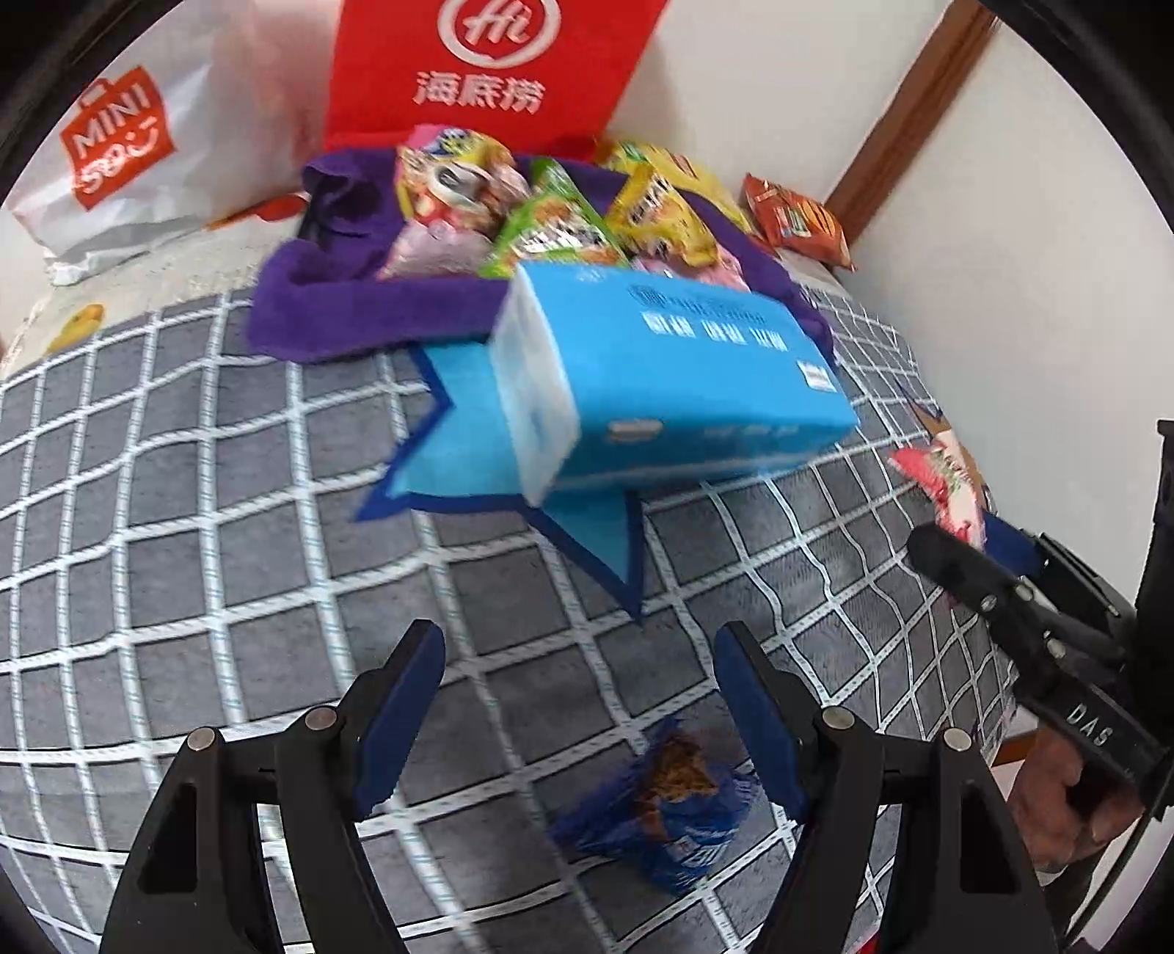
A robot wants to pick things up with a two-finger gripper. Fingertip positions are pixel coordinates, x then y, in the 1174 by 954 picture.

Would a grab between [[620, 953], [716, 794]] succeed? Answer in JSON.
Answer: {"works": false, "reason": "finger_hits_object"}

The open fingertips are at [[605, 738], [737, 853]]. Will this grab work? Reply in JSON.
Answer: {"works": true}

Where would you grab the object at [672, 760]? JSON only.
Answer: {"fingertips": [[564, 756], [745, 845]]}

